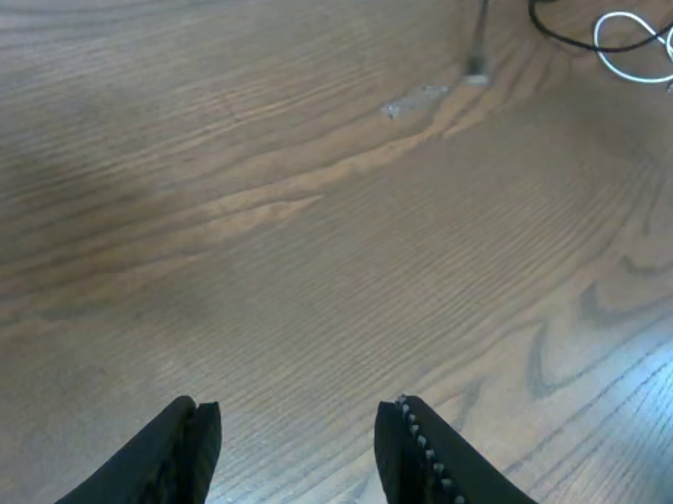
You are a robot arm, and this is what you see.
How far is point (x=166, y=365) from point (x=180, y=84)? Use centimetres. -> 21.3
How far back from the lens is point (x=0, y=157)? Use centimetres. -> 28.9
ok so point (x=166, y=365) and point (x=186, y=60), which one is further away from the camera in this shot -> point (x=186, y=60)
What is the depth value of point (x=313, y=214)? Use centimetres. -> 36.1
What's the range from the camera to point (x=182, y=66)? Use centimetres. -> 36.3
Estimate the true distance between point (x=182, y=66) and point (x=313, y=214). Use centimetres. -> 15.6
Distance between point (x=277, y=349) and point (x=0, y=157) please
Use centimetres. -> 21.9
